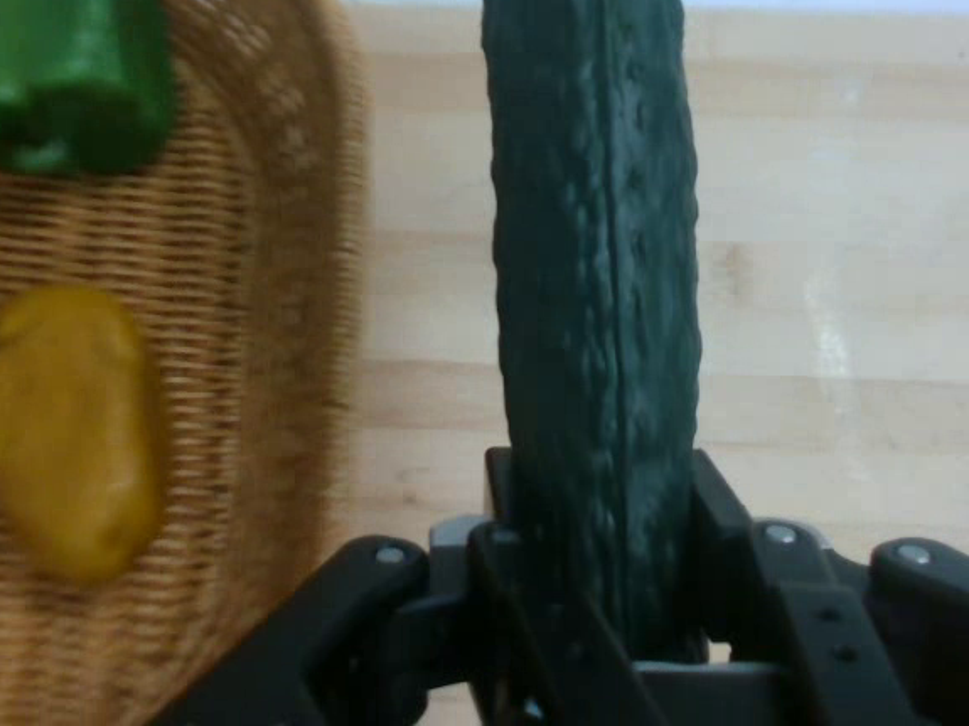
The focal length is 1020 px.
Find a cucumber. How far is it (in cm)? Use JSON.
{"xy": [600, 346], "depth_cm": 13.8}
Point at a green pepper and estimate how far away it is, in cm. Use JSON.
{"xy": [49, 34], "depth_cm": 30.8}
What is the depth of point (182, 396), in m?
0.34
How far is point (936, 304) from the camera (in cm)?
35.2
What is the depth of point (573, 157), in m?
0.14
